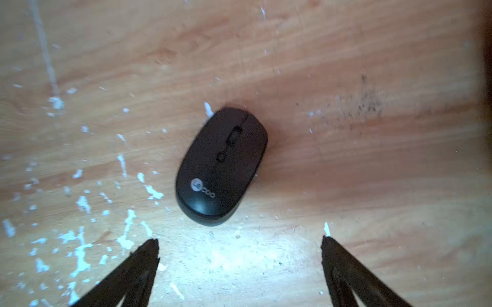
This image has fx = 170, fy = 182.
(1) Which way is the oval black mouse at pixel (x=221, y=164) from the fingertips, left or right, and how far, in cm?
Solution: Left: 1.6 cm
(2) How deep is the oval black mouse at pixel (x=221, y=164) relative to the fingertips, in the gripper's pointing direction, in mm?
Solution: ~52 mm
